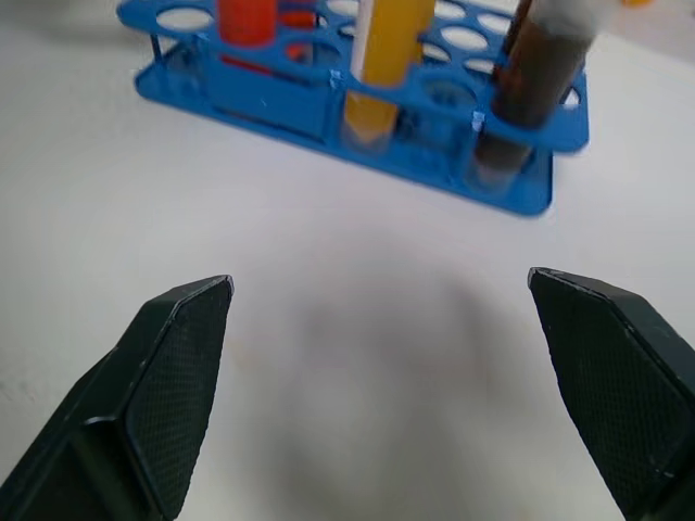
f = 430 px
Q: Of the two, pixel x=570, y=398 and pixel x=466, y=295, which is closest to the camera?
A: Pixel x=570, y=398.
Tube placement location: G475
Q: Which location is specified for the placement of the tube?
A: The specified placement location for the tube is G475.
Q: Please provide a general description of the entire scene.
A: A blue rack holding tubes with red, yellow-orange and dark brown contents stands on a whitish surface near the top of the view. Two black gripper fingers extend inward from the lower left and lower right, with nothing held between them. Soft shadows fall across the otherwise mostly bare surface.
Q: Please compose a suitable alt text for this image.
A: An open black gripper faces a blue rack of colorful tubes on a pale surface.
Q: From the camera, how far is pixel x=78, y=112 in metres?
A: 0.236 meters.
Q: How far off is pixel x=214, y=292 from whoever took this picture in metres?
A: 0.091 meters.
Q: Tell me the distance from the camera to the dark brown tube @ x=527, y=92. (in metres)
A: 0.184 meters.
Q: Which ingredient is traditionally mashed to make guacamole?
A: Avocado
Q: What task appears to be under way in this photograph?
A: Handling tubes in a rack
